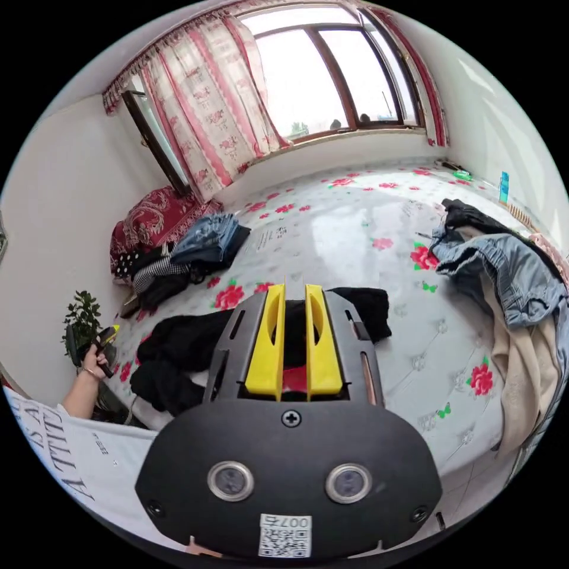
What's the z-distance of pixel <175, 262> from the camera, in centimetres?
105.5
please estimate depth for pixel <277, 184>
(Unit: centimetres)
215.0
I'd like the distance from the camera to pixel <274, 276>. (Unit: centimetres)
88.2
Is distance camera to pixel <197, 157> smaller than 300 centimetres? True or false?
true
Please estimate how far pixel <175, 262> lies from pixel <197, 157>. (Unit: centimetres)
170.0
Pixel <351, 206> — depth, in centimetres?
113.3
